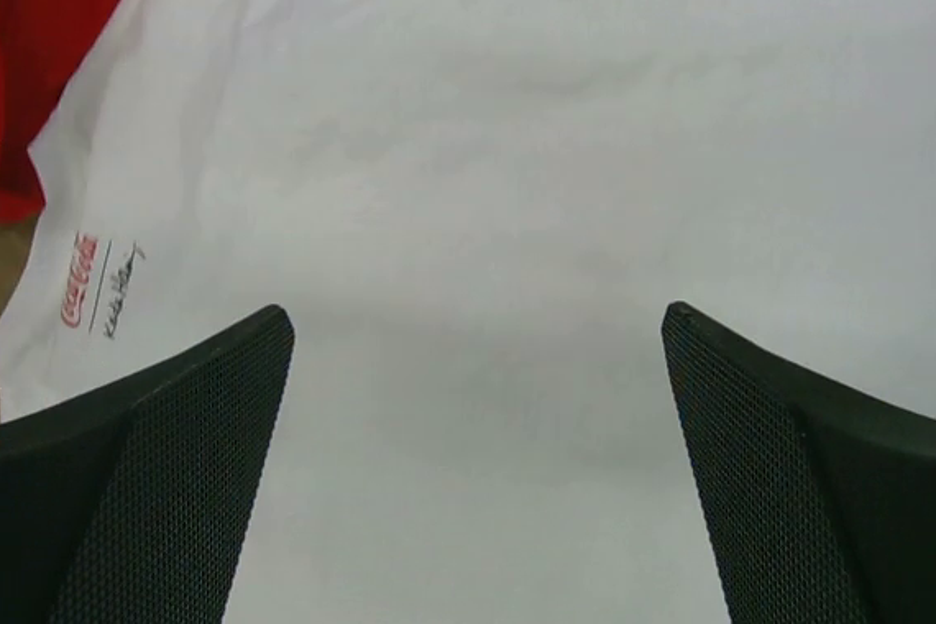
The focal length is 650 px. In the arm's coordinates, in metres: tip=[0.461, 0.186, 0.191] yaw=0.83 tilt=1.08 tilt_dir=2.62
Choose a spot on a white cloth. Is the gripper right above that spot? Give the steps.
White cloth: pixel (412, 130)
Where the gripper would land: (619, 328)
Offset right in the picture ~ -0.108 m
Offset up in the picture ~ 0.110 m
Picture right, in the arm's axes = (cos(yaw), sin(yaw)) = (cos(0.83), sin(0.83)) = (0.675, 0.738)
Picture up, in the arm's axes = (-sin(yaw), cos(yaw)) = (-0.738, 0.675)
Move = offset right * picture right + offset up * picture up = -0.108 * (0.675, 0.738) + 0.110 * (-0.738, 0.675) = (-0.154, -0.005) m
Target = tip + move = (0.461, 0.186) + (-0.154, -0.005) = (0.307, 0.181) m
Distance to move = sqrt((-0.154)**2 + (-0.005)**2) = 0.154 m
Lined up (within 0.02 m)? 0.154 >= 0.02, so no
